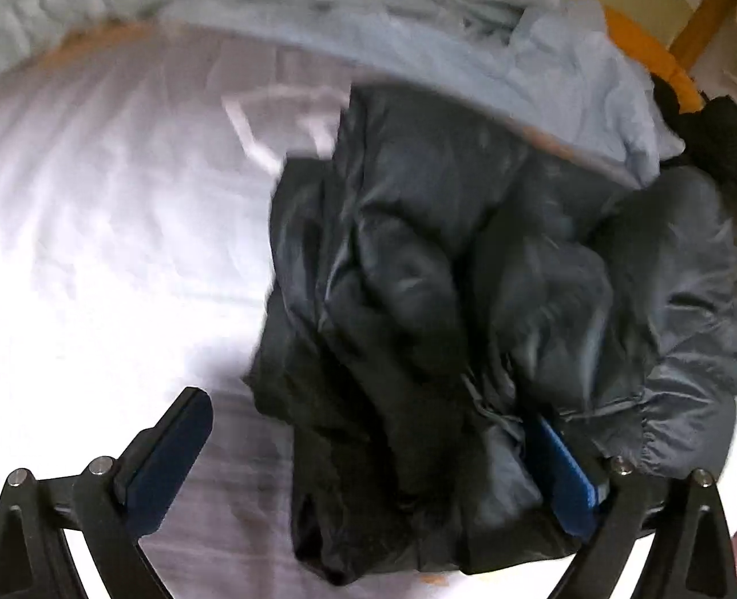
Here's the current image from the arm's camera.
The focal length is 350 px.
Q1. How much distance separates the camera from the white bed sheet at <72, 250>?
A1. 127 millimetres

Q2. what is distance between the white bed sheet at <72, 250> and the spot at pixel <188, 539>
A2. 142 millimetres

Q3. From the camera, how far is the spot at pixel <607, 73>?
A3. 369 millimetres

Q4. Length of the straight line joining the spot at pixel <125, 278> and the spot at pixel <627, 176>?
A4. 642 millimetres

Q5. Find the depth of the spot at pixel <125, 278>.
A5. 134 millimetres

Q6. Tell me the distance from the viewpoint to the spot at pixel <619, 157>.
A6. 430 millimetres

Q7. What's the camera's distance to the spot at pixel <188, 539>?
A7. 93 millimetres

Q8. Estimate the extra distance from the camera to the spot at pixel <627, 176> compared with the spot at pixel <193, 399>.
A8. 339 millimetres

